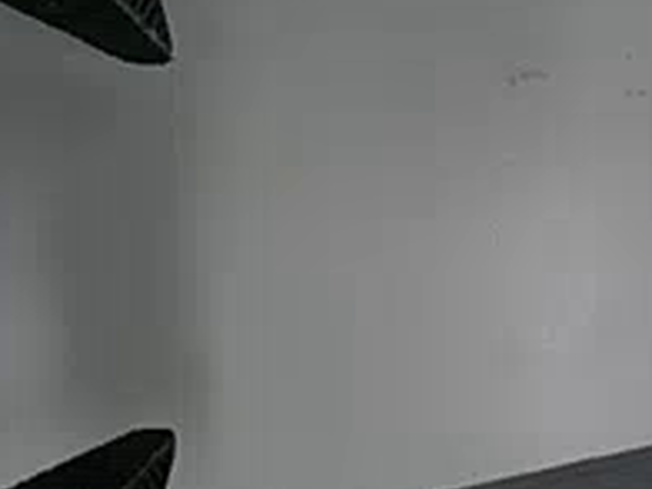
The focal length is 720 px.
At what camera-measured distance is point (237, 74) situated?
0.21 m

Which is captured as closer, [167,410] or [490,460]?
[167,410]

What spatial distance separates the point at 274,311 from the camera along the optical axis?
216 millimetres

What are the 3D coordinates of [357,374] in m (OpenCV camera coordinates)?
(0.011, 0.040, 0.226)

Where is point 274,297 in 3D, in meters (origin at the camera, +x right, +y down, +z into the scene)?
(-0.014, 0.015, 0.216)

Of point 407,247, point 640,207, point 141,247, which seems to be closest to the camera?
point 141,247

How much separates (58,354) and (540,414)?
0.16m

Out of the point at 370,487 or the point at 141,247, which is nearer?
the point at 141,247

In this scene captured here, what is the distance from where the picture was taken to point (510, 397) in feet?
0.80

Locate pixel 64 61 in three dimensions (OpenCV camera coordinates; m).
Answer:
(-0.063, -0.046, 0.193)

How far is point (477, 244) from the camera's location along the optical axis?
235mm

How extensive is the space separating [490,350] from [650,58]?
123 mm

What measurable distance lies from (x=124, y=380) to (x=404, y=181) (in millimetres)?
97

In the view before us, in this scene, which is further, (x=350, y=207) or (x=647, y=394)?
(x=647, y=394)

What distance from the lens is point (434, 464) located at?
23.8cm

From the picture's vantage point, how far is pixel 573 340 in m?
0.25

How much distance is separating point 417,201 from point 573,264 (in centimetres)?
6.6

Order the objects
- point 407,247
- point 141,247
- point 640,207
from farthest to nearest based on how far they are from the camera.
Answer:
point 640,207, point 407,247, point 141,247

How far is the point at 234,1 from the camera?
0.20 metres

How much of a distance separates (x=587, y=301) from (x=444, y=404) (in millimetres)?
66

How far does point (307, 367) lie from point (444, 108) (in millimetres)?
91

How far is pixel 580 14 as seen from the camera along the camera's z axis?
0.24 m

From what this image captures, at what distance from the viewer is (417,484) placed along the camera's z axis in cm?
23.7
